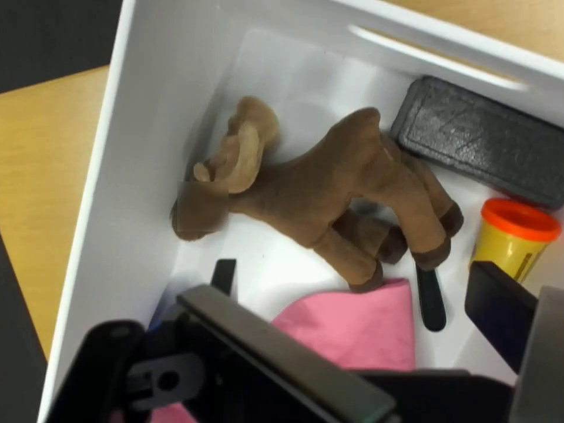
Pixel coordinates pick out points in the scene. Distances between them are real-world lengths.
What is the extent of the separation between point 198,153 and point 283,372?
0.291 metres

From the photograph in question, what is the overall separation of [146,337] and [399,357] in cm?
30.7

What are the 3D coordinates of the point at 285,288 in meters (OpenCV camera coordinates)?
(0.003, 0.069, 0.389)

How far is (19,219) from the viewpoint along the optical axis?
423 millimetres

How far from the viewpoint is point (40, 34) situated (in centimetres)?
113.7

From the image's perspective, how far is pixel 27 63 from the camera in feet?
3.820

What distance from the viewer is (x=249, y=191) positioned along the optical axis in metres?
0.317

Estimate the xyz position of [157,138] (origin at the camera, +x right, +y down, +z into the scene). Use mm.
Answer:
(-80, -47, 276)

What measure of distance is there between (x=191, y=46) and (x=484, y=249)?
0.246 metres

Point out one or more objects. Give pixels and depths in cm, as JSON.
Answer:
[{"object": "black handle", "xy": [431, 299], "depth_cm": 34.9}, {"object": "orange lid", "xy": [521, 220], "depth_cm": 30.3}, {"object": "dark grey block", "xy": [494, 138], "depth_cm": 29.7}]

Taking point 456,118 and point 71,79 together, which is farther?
point 71,79

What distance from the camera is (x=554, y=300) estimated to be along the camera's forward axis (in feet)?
0.390

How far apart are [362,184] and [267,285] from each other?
148mm

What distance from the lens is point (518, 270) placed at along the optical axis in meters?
0.307

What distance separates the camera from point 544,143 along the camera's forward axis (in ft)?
0.958

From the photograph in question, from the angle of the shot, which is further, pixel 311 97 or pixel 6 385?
pixel 6 385

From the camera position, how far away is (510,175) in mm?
303

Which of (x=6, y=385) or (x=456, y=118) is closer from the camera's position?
(x=456, y=118)
